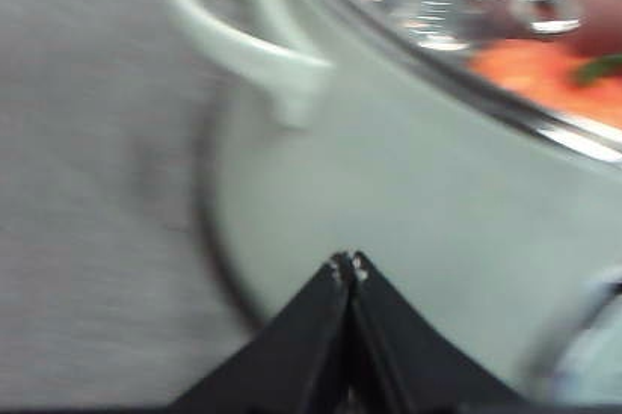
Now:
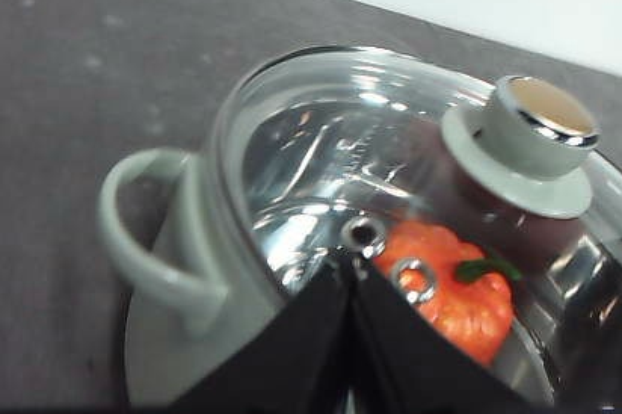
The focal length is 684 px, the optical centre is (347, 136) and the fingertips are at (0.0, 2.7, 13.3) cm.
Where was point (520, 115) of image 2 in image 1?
out of view
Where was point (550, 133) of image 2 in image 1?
out of view
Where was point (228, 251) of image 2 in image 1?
[323, 20]
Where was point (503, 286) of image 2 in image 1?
out of view
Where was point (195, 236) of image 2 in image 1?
[281, 22]
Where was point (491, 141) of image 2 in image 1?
out of view
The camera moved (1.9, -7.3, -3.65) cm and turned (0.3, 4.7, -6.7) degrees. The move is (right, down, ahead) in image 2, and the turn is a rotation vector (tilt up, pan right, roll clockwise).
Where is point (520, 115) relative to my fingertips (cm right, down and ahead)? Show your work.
Match in image 1: out of view, so can't triangulate
Depth ≈ 26.1 cm
Right of the camera = (x - centre x) * depth / focal length = (520 - 347) * 26.1 / 684 = 6.6 cm
Down from the camera = (y - centre y) * depth / focal length = (115 - 136) * 26.1 / 684 = -0.8 cm
Offset = (right, down, depth) - fingertips = (6.6, -0.8, 26.1) - (0.0, 2.7, 13.3) = (6.6, -3.5, 12.8) cm
Would closing now pinch that exact spot? no
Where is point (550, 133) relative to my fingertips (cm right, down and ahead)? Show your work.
Match in image 1: out of view, so can't triangulate
Depth ≈ 25.6 cm
Right of the camera = (x - centre x) * depth / focal length = (550 - 347) * 25.6 / 684 = 7.6 cm
Down from the camera = (y - centre y) * depth / focal length = (133 - 136) * 25.6 / 684 = -0.1 cm
Offset = (right, down, depth) - fingertips = (7.6, -0.1, 25.6) - (0.0, 2.7, 13.3) = (7.6, -2.8, 12.3) cm
Would closing now pinch that exact spot? no
